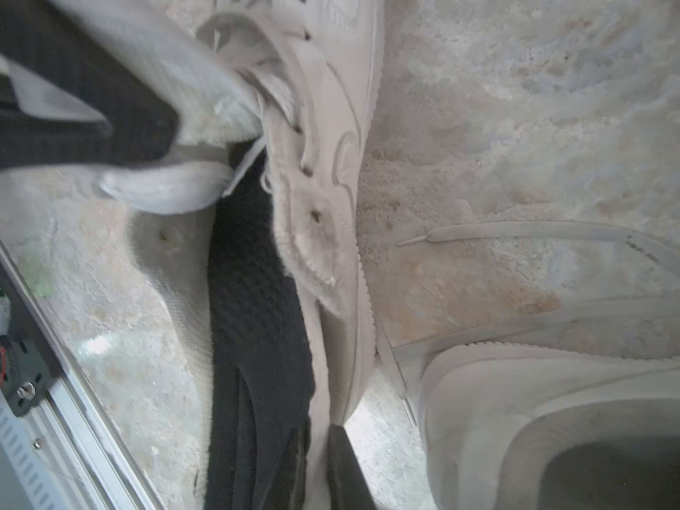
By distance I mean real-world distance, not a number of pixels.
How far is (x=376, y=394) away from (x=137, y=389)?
0.696ft

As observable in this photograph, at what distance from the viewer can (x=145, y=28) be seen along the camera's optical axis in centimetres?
6.6

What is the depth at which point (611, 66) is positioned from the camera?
0.186 metres

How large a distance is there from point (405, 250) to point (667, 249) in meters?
0.134

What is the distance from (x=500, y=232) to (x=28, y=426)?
0.459 meters

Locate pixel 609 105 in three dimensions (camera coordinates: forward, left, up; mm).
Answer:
(185, -149, 77)

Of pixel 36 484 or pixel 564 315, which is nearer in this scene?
pixel 564 315

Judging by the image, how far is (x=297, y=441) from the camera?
0.078 meters

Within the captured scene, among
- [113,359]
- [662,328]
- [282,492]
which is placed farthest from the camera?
[113,359]

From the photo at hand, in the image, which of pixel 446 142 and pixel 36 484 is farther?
pixel 36 484

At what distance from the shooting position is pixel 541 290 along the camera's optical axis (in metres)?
0.186

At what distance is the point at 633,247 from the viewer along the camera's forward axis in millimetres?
178

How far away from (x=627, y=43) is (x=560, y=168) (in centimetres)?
6.8

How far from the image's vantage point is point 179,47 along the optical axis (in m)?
0.070

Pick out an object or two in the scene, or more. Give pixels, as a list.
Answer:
- insole (258, 311)

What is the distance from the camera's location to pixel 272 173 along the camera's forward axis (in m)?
0.083

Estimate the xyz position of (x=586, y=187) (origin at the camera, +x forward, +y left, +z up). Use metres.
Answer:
(0.185, -0.139, 0.035)

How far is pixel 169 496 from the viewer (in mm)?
235
